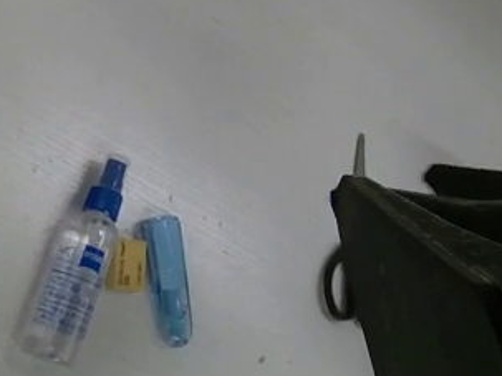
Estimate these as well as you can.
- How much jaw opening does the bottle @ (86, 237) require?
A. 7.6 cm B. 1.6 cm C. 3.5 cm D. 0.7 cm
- C
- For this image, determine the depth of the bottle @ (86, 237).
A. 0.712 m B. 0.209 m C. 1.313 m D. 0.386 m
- D
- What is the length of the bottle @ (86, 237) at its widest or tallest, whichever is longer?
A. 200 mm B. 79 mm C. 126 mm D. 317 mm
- C
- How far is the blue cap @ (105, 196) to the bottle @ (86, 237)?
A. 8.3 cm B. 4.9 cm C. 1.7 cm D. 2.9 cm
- D
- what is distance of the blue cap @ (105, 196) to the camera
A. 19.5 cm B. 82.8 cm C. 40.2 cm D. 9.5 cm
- C
